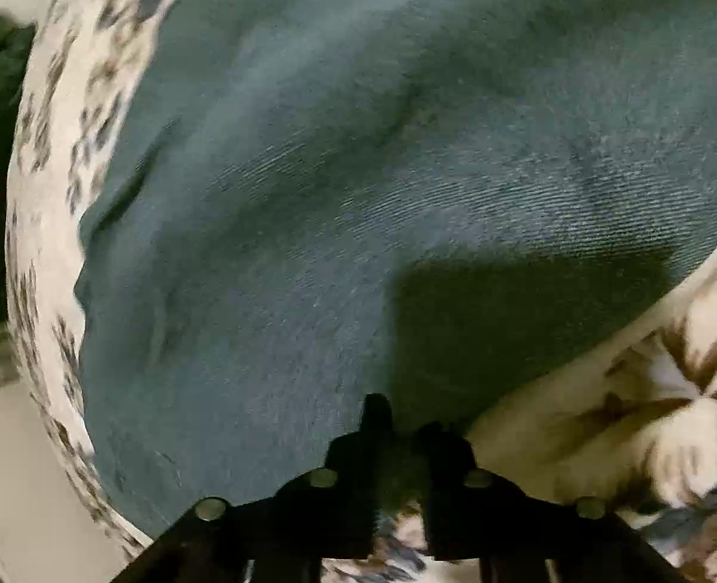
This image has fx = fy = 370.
Where along the depth axis is the spot at pixel (508, 287), counting from the camera in inches?
around 3.7 inches
is the spot at pixel (215, 577) behind the spot at pixel (396, 413) depth-wise
no
distance from camera to the spot at pixel (544, 120) in inches?
around 3.2 inches
Length of the straight line joining the spot at pixel (396, 413) and the spot at pixel (564, 288) in inches?
around 2.5 inches
What depth does the camera see the spot at pixel (353, 488) at in inches?
around 2.9 inches
Estimate how far from the lens the spot at pixel (363, 527) is. Give it in inches.
around 2.4 inches
